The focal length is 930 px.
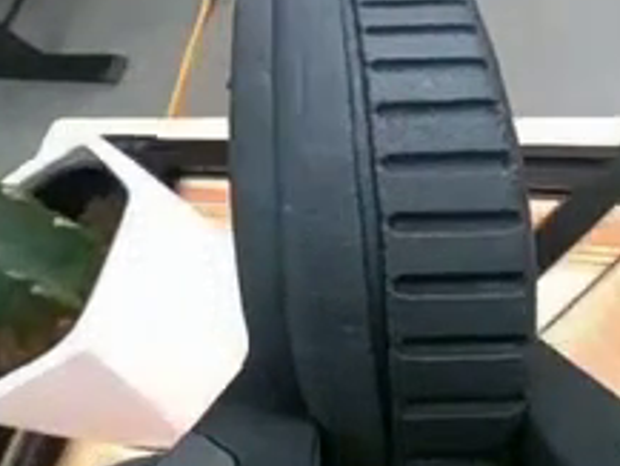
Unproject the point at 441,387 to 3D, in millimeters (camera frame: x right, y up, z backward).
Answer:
(11, -13, -77)

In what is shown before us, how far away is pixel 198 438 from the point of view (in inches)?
2.93

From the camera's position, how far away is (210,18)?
2.26 m

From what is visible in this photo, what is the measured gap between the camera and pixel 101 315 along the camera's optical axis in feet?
1.27

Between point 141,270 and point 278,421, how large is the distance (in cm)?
33.3

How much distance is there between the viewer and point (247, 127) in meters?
0.09

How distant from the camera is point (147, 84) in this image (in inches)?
90.06

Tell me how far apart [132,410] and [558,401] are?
37.5 centimetres

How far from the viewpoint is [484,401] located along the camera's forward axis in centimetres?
8.0

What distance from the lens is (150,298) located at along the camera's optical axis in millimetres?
408

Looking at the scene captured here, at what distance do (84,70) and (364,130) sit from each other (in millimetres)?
2510

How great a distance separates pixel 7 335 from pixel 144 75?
1.95 metres

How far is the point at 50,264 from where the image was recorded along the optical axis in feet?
1.35

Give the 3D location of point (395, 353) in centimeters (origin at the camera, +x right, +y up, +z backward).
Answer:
(0.7, -1.0, -7.6)

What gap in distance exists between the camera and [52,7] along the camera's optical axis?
9.193 ft

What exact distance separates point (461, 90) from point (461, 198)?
11 mm

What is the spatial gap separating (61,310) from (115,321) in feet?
0.12

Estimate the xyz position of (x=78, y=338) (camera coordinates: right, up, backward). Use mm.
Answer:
(-96, -43, -384)
